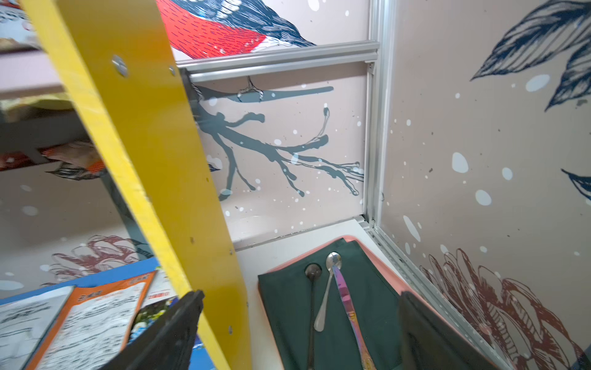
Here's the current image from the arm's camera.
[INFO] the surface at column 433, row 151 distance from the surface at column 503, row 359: 13.6 in
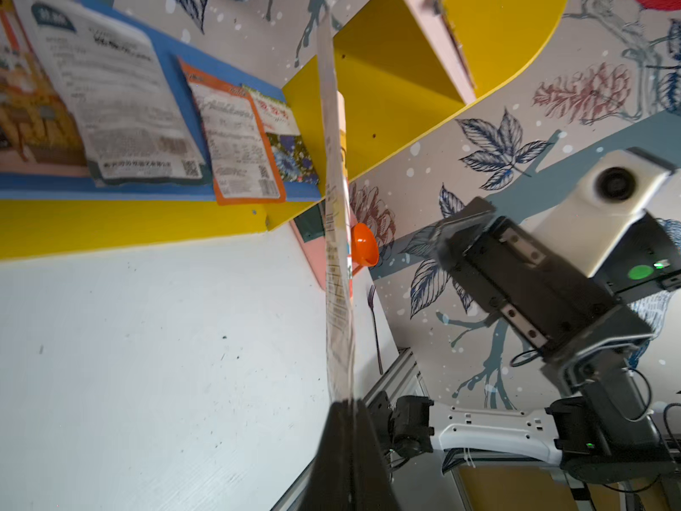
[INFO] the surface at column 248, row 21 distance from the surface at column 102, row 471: 27.7 in
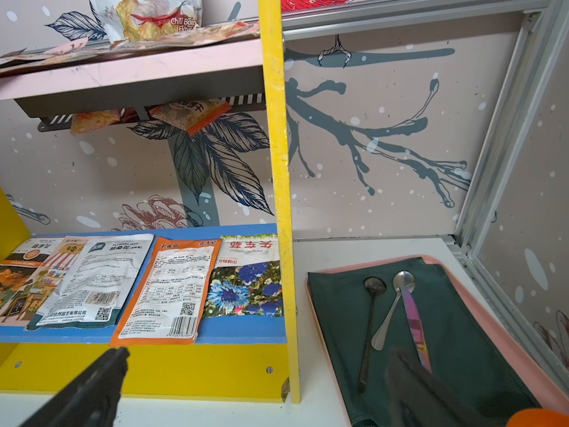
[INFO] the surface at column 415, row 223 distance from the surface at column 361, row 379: 15.8 in
